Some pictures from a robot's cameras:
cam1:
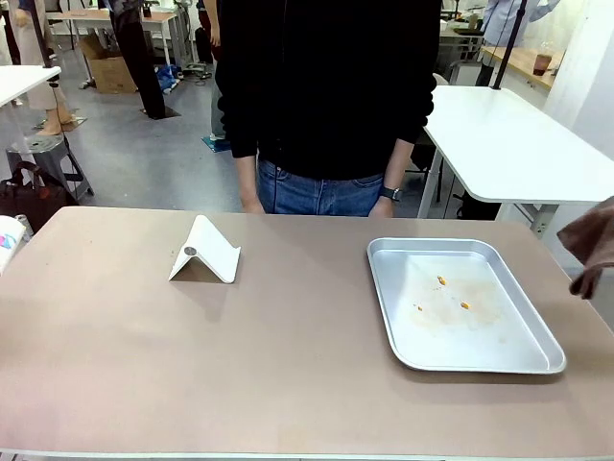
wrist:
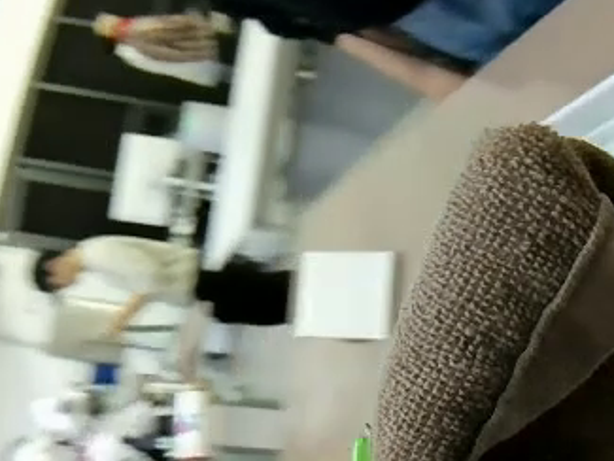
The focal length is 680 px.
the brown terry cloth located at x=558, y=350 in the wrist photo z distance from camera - 0.11 meters
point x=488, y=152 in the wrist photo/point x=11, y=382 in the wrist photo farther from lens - Point x=11, y=382 in the wrist photo
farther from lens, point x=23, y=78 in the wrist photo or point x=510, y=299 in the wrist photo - Point x=23, y=78 in the wrist photo
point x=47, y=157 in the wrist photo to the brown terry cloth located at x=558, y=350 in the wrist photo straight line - 5.88 meters
